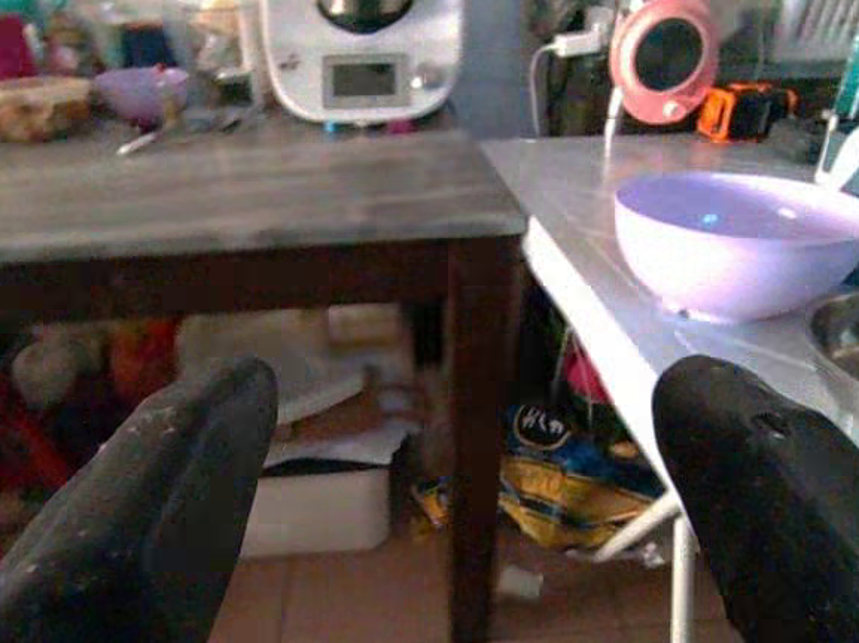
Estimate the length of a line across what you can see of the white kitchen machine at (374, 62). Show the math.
Physical size ~ 26.8 cm
Opposite edges: (268, 62), (460, 62)
Size in pixels = 460 - 268 = 192 px
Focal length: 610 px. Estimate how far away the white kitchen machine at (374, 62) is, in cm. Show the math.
Distance from the camera = focal length * physical size / size in pixels = 610 * 26.8 / 192 = 85.1 cm
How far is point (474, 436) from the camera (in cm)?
70.6
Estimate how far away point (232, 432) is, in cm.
8.1
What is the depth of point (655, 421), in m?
0.10
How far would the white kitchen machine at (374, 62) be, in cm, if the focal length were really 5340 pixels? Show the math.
Distance from the camera = focal length * physical size / size in pixels = 5340 * 26.8 / 192 = 745.4 cm
